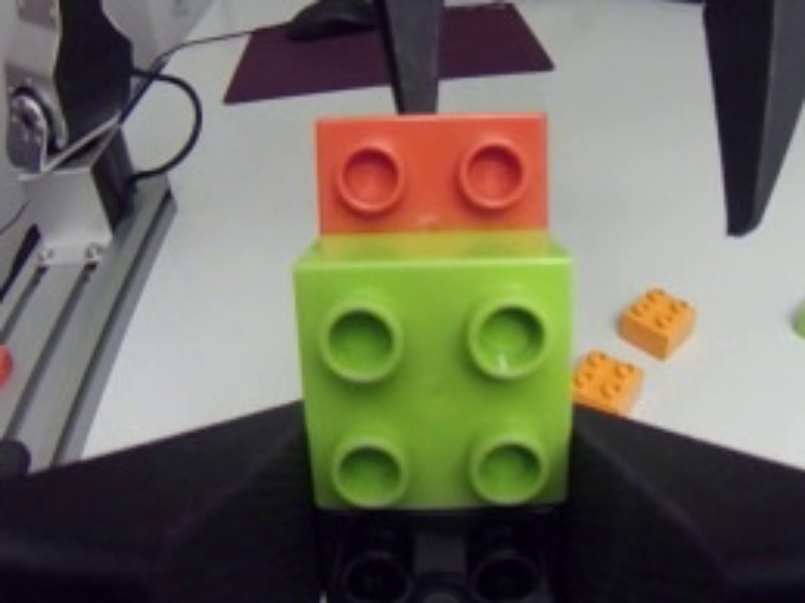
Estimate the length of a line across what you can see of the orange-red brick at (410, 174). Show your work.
Real size ≈ 3.2 cm
Edge pixels: (315, 177), (545, 171)
Apparent size = √((545 − 315)² + (177 − 171)²) = 230 px
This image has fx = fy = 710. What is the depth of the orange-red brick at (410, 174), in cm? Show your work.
Distance = focal length × real size ÷ apparent size = 710 × 3.2 ÷ 230 = 9.9 cm
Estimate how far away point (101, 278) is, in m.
0.407
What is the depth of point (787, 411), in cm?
33.9
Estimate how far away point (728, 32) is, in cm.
16.1
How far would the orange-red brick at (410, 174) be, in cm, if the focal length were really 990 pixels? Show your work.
Distance = focal length × real size ÷ apparent size = 990 × 3.2 ÷ 230 = 13.8 cm
